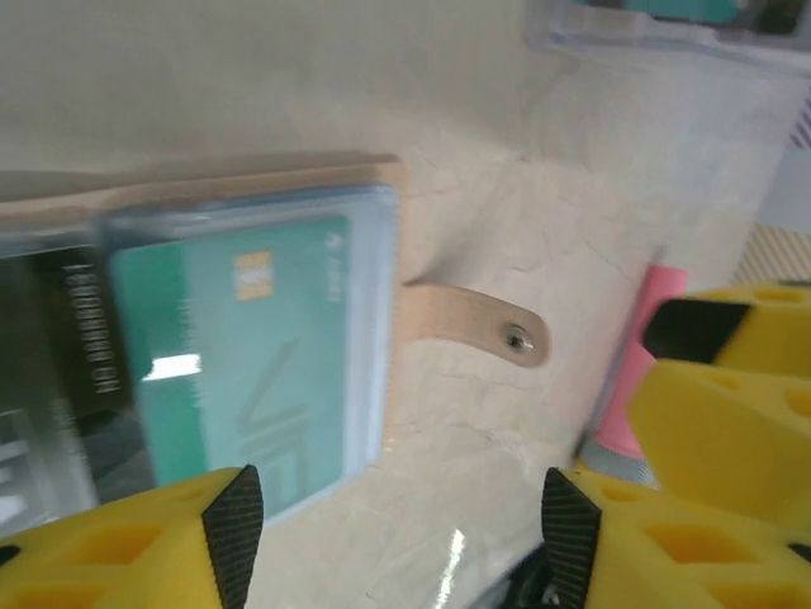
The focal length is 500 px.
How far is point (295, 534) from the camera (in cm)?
17.4
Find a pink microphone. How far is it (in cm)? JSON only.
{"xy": [612, 453], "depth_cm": 34.9}
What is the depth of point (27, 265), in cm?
8.3
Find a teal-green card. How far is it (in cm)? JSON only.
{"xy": [235, 316], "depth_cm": 11.3}
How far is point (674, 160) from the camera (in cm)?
30.0
